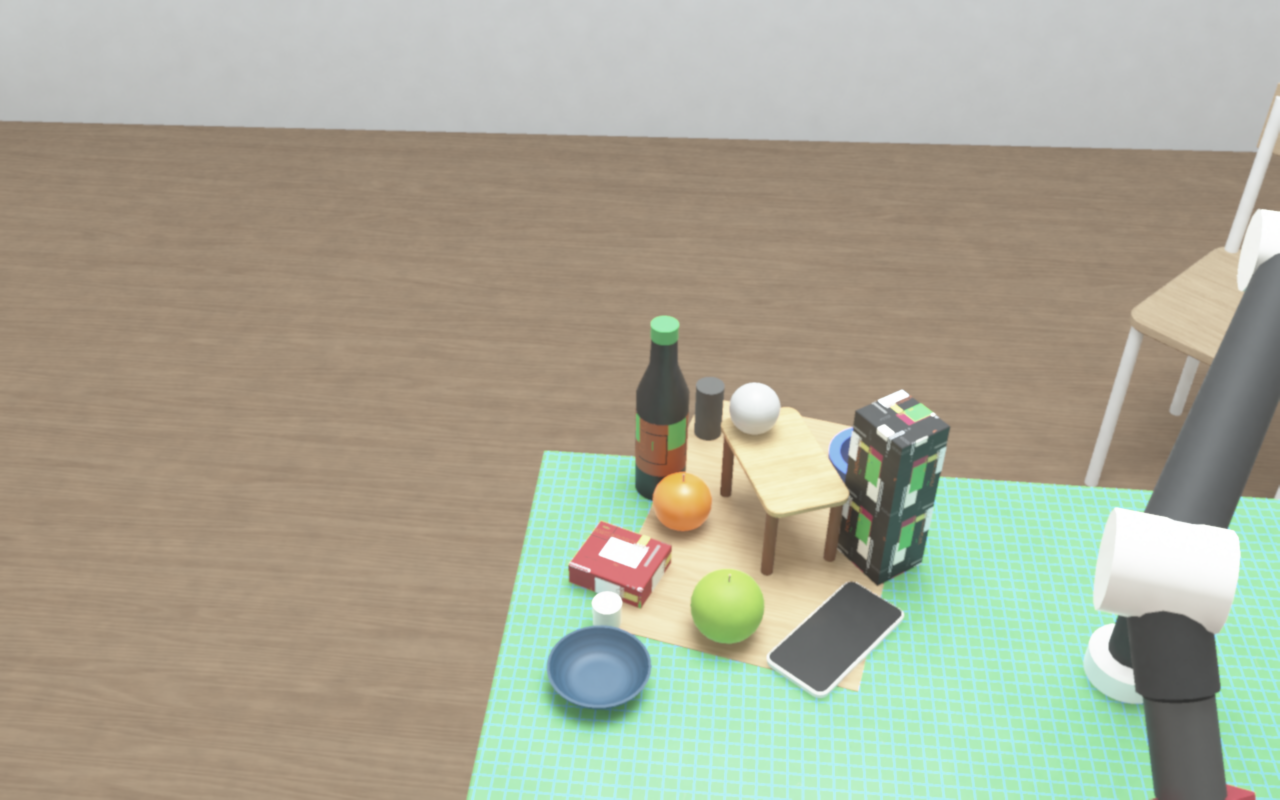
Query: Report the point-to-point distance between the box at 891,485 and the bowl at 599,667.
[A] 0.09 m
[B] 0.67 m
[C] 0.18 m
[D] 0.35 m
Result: D
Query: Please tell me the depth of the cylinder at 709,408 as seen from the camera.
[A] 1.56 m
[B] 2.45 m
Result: A
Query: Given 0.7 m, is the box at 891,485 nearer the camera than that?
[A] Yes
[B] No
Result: B
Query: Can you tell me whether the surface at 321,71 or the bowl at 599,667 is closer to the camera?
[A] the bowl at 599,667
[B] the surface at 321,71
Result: A
